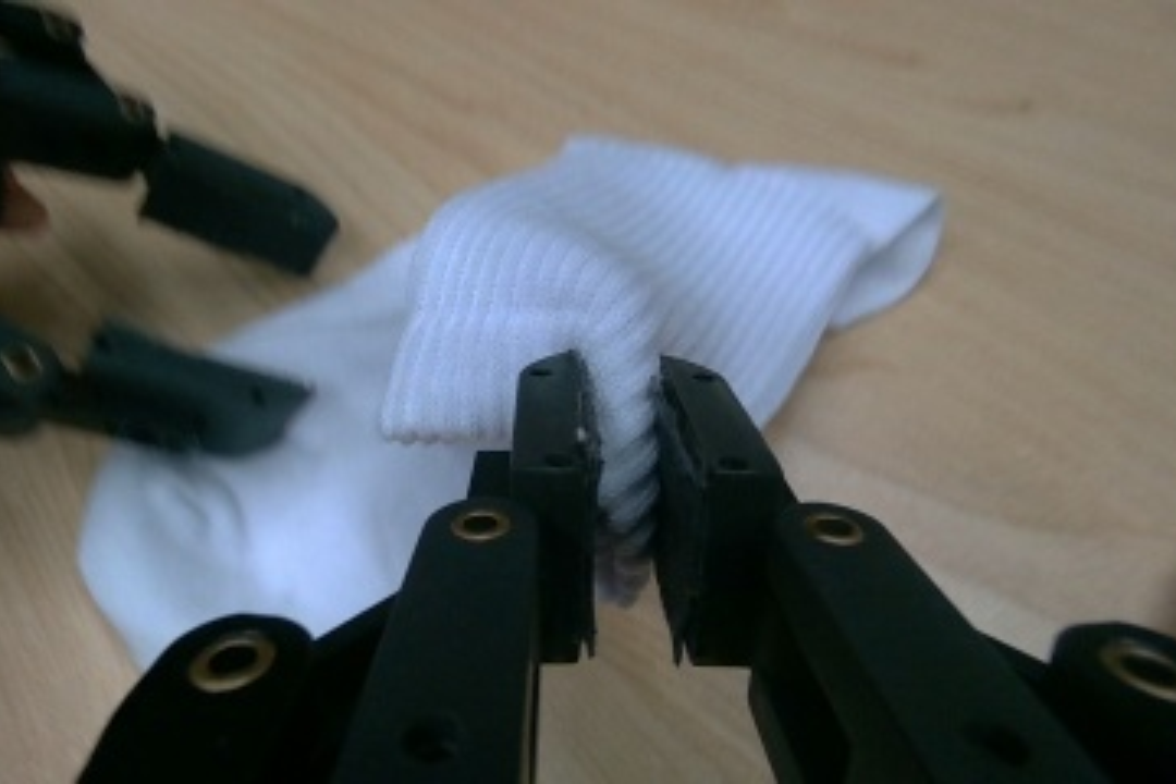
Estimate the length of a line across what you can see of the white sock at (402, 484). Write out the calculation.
Actual span ≈ 17.4 cm
Endpoints: (136, 651), (884, 183)
Apparent span = sqrt((884 - 136)^2 + (651 - 183)^2) = 882 px
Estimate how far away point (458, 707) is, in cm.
4.8
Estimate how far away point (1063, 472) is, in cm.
13.5
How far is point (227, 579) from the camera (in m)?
0.124
